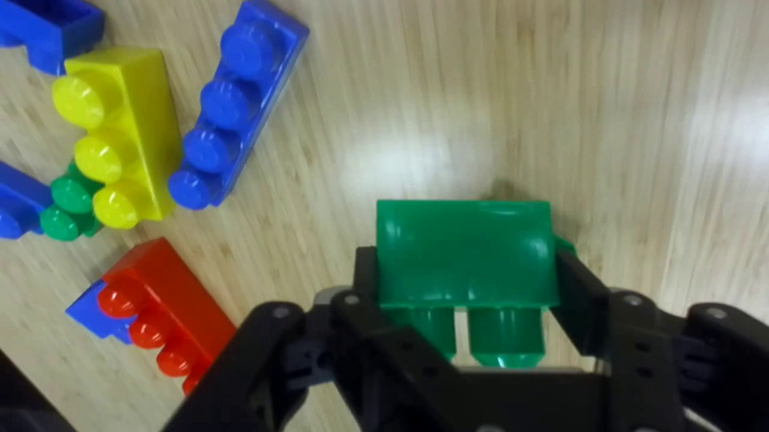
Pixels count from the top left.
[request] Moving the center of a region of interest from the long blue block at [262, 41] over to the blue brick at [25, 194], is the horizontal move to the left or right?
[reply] left
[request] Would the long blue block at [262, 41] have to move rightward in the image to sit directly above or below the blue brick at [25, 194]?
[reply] no
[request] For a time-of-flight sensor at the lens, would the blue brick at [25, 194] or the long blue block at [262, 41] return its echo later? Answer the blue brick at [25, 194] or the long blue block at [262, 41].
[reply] the blue brick
